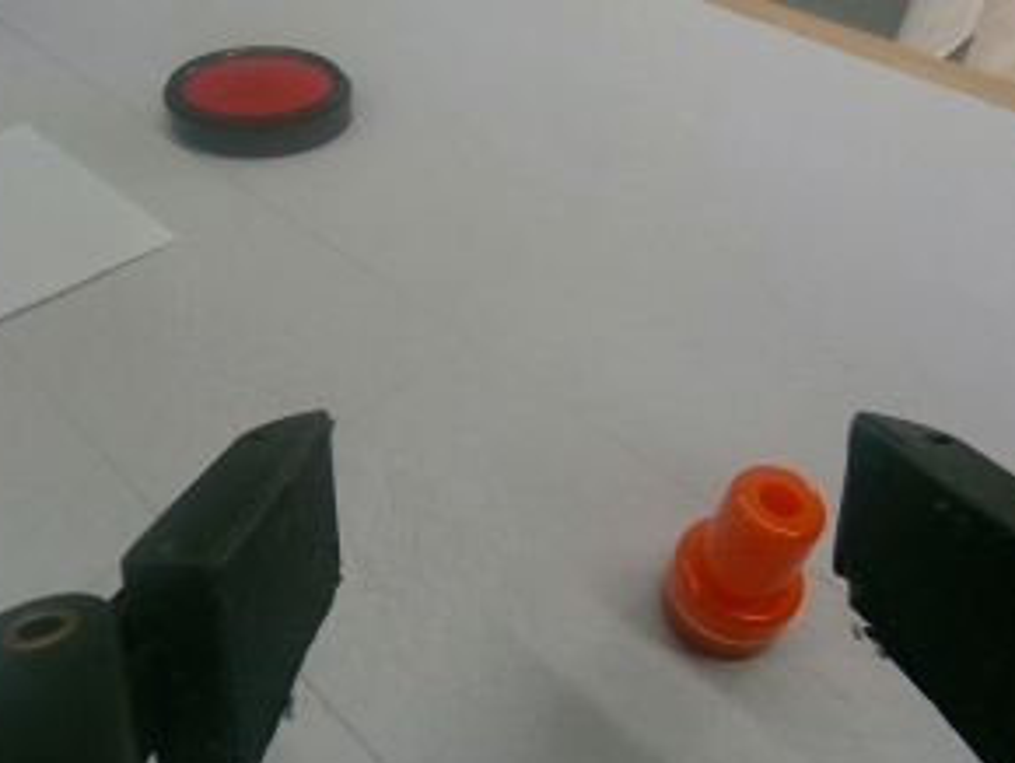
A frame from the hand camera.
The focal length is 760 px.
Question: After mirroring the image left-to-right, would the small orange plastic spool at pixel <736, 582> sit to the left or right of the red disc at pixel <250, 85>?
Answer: left

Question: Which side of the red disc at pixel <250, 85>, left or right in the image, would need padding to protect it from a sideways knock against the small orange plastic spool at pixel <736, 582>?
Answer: right

